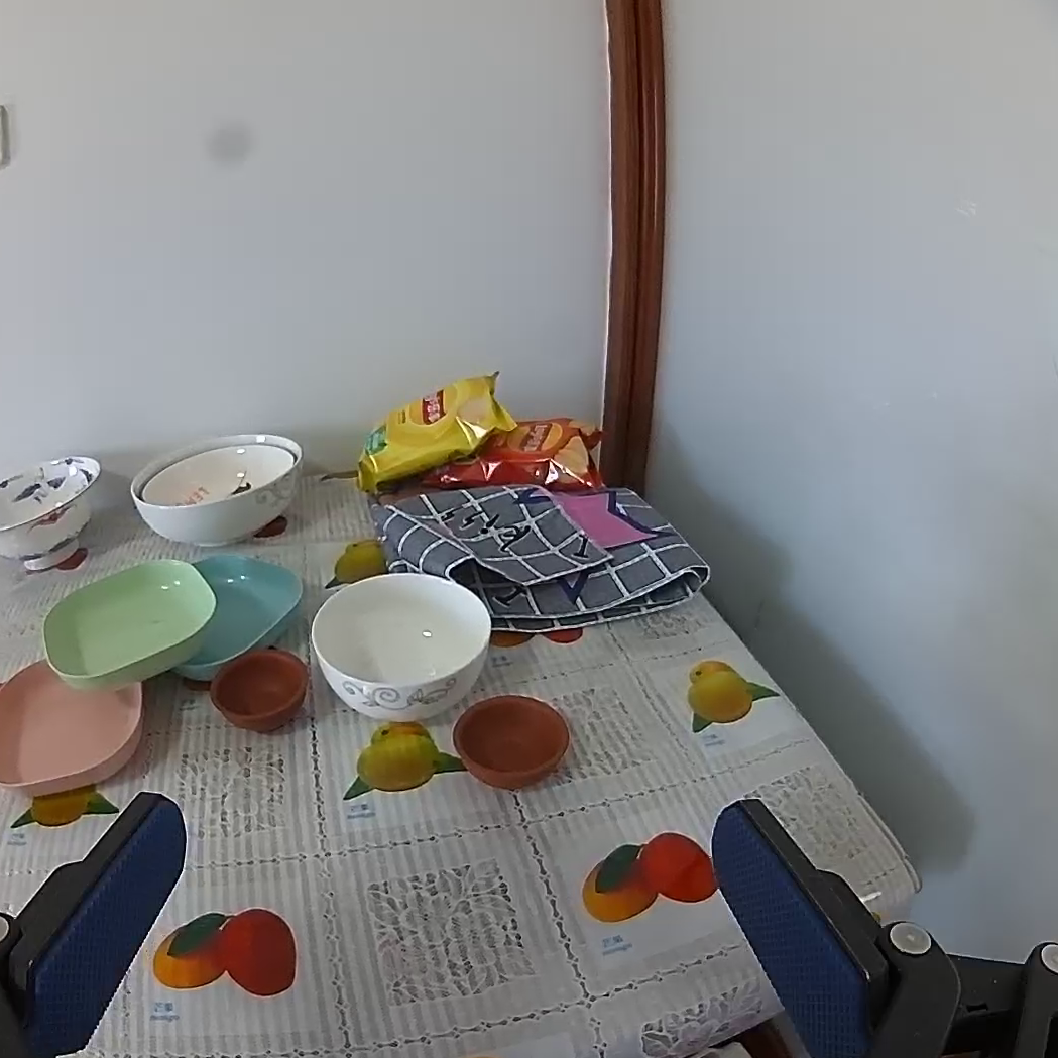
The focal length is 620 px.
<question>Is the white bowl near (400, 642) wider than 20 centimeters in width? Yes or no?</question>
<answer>no</answer>
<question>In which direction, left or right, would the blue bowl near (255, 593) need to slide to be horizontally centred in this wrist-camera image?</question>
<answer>right</answer>
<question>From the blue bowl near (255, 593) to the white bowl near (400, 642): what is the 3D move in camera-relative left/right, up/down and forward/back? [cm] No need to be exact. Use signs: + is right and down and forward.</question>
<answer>[14, 4, -8]</answer>
